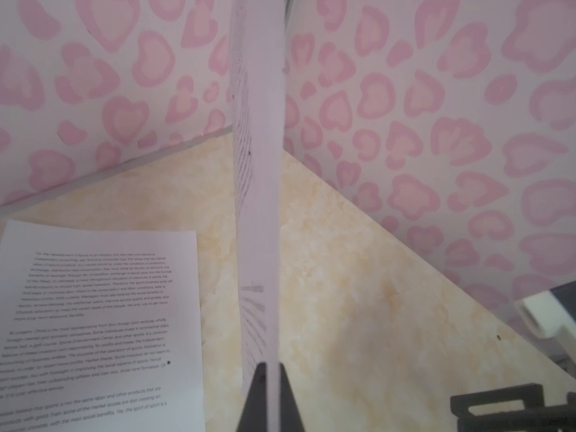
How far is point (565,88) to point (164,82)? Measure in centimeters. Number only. 54.6
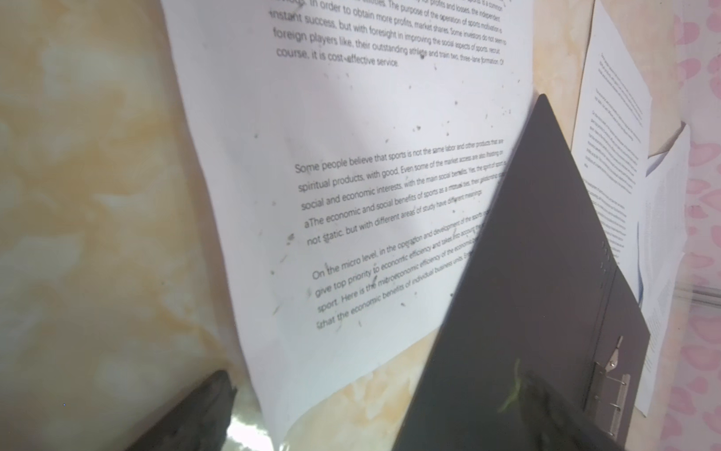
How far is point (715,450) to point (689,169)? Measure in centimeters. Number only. 52.3
